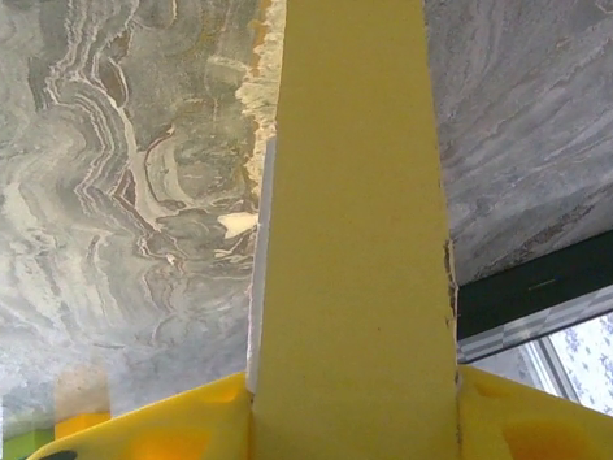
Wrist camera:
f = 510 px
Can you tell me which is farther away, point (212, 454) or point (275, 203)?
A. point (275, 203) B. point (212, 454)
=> A.
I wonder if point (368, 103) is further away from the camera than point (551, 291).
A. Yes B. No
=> B.
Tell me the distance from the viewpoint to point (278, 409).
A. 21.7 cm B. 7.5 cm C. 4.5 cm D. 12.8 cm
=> B.
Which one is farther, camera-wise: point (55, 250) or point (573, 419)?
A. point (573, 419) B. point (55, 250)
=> B.
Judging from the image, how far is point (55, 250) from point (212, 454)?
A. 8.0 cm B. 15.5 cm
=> B.
